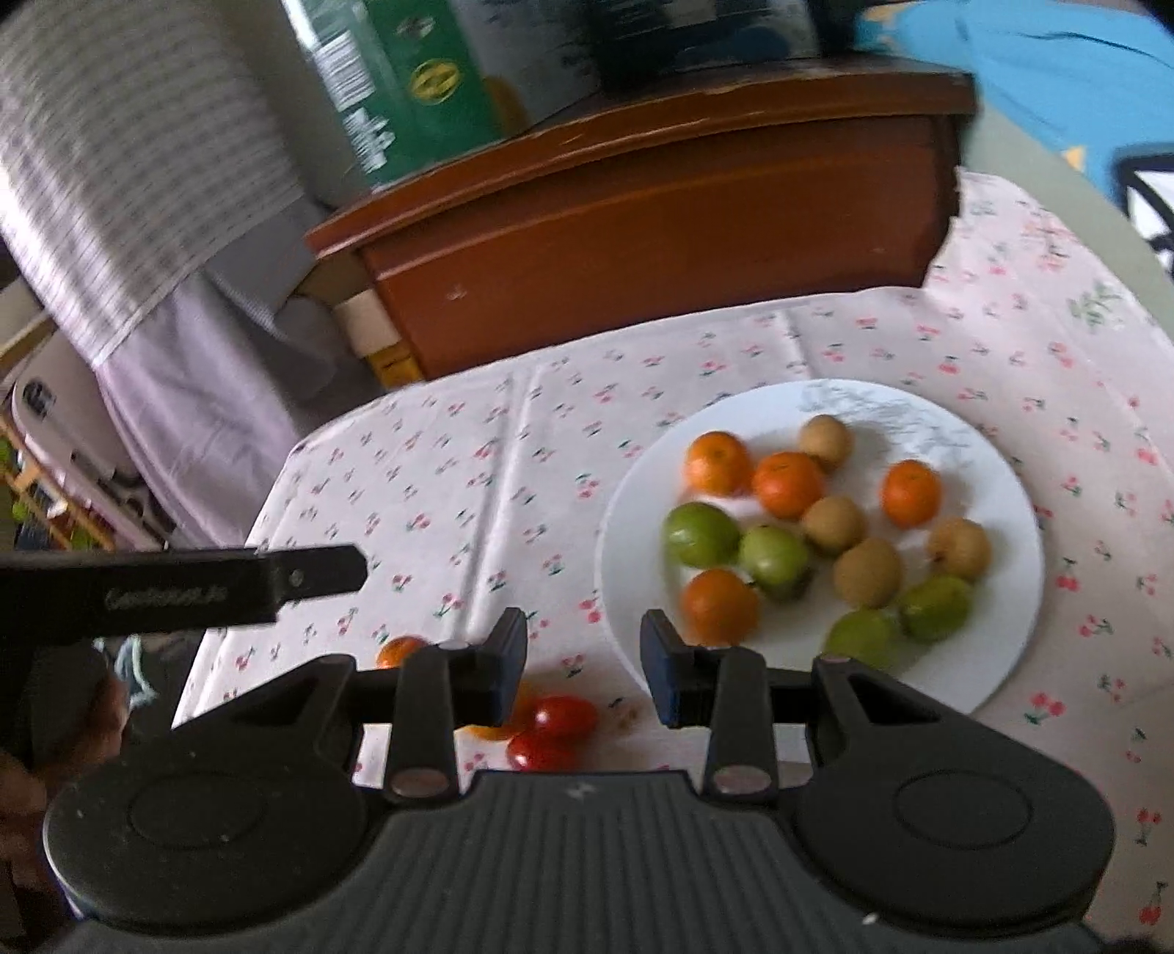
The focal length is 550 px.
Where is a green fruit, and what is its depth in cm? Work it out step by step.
Location: (703, 534)
Edge pixels: (663, 527), (738, 543)
Span in pixels = √((738 − 663)² + (543 − 527)²) = 77 px
Physical span ≈ 3.2 cm
Depth = focal length × physical span ÷ span in pixels = 550 × 3.2 ÷ 77 = 22.9 cm
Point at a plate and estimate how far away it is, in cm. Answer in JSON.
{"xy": [894, 425], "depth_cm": 24.4}
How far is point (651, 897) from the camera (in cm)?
4.0
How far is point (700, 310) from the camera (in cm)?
37.8
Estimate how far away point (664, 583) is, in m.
0.233
